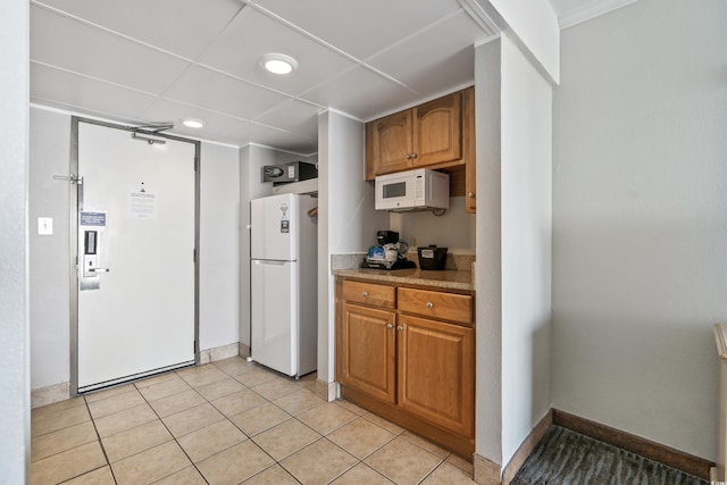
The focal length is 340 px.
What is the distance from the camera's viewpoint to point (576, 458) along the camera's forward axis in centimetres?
186

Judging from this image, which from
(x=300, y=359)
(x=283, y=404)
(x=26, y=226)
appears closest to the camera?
(x=26, y=226)

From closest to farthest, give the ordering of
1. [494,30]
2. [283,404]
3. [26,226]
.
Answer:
1. [26,226]
2. [494,30]
3. [283,404]

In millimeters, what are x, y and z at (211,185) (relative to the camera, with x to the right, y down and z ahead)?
(-1534, -574, 3410)

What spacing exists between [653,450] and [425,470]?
1254mm

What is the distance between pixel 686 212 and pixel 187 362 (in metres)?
3.89

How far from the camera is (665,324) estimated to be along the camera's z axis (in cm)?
180

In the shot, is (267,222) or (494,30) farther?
(267,222)

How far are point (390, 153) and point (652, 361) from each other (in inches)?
81.5

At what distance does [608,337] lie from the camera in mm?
1985

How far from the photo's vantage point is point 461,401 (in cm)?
184

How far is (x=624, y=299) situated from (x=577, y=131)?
104cm

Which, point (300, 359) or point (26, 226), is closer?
point (26, 226)

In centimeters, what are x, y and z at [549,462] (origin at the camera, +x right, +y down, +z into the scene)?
(100, 119, 182)

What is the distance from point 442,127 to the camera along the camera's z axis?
90.1 inches

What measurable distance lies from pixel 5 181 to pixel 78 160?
2.84 meters

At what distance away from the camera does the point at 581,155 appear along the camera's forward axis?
2.07m

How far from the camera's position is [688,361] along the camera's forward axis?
174 cm

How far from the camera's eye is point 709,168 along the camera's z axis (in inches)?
66.4

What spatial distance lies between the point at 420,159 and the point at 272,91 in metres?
1.13

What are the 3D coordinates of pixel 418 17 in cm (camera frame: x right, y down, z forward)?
(25, -103, 154)

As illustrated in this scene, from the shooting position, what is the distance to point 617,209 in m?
1.95

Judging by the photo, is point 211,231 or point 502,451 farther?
point 211,231
